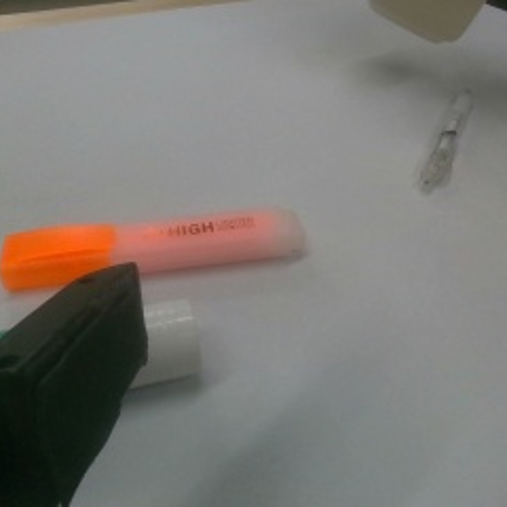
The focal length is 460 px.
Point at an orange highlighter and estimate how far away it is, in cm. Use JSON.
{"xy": [49, 254], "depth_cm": 17.7}
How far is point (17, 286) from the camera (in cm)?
17.5
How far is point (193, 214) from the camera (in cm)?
22.4
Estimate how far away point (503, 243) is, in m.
0.237
